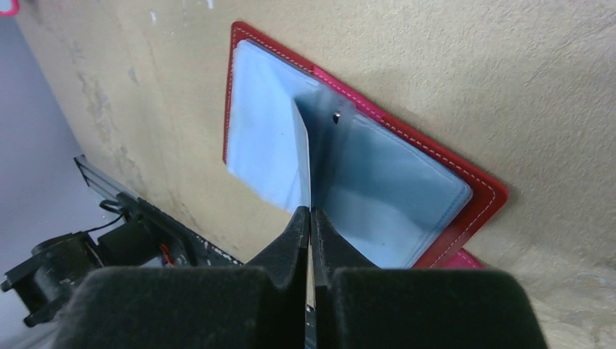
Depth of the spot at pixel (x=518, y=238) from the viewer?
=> 12.7 cm
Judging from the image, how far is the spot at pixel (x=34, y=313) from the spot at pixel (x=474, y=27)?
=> 45.6 cm
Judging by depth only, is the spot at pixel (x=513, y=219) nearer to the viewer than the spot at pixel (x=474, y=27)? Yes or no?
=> no
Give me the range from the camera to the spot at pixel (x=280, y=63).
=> 16.1 cm
